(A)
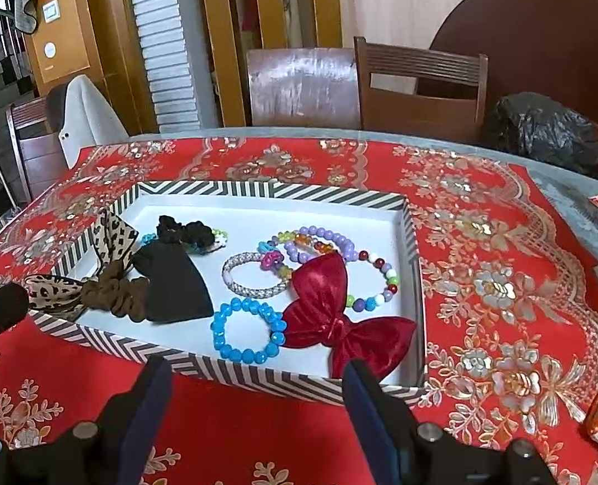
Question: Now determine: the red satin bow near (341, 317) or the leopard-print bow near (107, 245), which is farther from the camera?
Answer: leopard-print bow

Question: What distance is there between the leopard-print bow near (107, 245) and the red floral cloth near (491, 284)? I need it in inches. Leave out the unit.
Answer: 14.8

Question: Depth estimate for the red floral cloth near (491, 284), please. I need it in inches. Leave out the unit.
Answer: 11.6

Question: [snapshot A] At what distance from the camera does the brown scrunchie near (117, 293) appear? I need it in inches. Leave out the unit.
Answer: 10.3

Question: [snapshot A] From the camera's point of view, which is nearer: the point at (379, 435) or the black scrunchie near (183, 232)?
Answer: point at (379, 435)

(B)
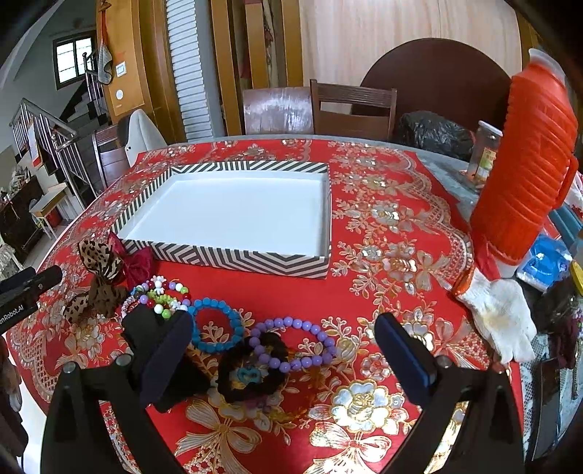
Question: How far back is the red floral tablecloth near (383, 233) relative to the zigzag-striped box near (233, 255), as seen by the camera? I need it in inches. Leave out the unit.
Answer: 2.2

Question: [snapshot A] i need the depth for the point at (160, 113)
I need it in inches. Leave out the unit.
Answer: 45.7

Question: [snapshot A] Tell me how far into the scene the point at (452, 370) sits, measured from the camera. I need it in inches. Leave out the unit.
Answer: 8.9

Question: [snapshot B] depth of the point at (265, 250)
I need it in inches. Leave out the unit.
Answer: 10.9

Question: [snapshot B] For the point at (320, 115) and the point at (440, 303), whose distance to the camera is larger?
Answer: point at (320, 115)

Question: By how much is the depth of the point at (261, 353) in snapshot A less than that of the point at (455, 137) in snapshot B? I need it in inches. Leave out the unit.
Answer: 13.4

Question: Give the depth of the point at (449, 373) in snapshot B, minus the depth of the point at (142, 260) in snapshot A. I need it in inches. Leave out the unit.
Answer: -9.4

